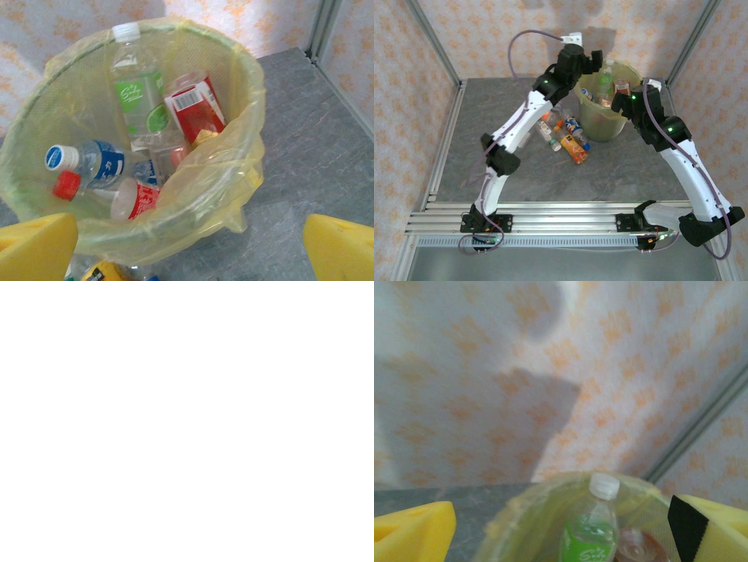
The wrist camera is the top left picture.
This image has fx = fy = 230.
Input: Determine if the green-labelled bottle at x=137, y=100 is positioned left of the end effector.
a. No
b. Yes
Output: b.
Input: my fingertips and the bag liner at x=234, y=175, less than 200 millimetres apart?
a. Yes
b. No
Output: a.
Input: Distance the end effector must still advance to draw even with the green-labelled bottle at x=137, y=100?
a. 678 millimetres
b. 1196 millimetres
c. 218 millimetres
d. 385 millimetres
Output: c.
